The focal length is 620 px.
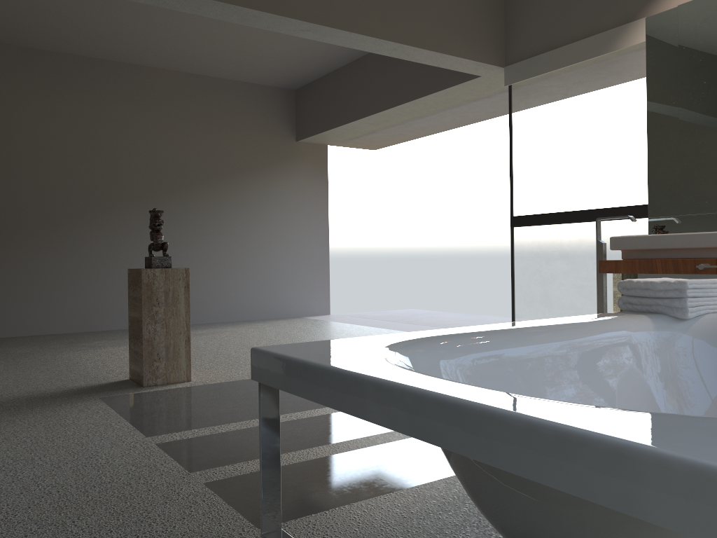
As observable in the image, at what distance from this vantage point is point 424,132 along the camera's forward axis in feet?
25.4

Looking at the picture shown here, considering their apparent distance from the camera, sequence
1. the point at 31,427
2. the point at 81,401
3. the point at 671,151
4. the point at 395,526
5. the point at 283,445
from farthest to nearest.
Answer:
1. the point at 671,151
2. the point at 81,401
3. the point at 31,427
4. the point at 283,445
5. the point at 395,526

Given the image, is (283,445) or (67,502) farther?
(283,445)

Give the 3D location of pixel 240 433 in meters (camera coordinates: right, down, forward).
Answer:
(-0.50, 0.72, 2.62)

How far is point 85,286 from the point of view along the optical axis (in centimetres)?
675

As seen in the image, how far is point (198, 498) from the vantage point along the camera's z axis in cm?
191

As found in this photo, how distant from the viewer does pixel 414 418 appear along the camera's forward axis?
1047mm

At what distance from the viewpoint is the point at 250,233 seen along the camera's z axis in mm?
7834

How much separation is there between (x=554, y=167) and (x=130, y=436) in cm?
612

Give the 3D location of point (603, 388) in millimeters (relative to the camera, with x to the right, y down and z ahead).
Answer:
(804, 411, 2034)

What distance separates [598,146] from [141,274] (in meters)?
5.40

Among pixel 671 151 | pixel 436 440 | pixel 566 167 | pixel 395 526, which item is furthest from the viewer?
pixel 566 167

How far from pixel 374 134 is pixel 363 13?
11.2 feet

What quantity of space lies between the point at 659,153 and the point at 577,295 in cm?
334

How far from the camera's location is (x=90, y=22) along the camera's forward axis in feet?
19.1

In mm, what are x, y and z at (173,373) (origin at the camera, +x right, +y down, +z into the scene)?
(-1116, 666, 3754)

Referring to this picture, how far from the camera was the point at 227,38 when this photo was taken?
20.6 ft

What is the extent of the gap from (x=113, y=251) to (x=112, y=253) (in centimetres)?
3

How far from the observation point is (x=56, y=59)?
6.60 meters

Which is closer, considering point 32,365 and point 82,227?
point 32,365

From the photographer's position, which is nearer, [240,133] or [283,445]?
[283,445]

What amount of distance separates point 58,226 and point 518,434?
6.71 metres

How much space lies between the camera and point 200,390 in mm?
3537
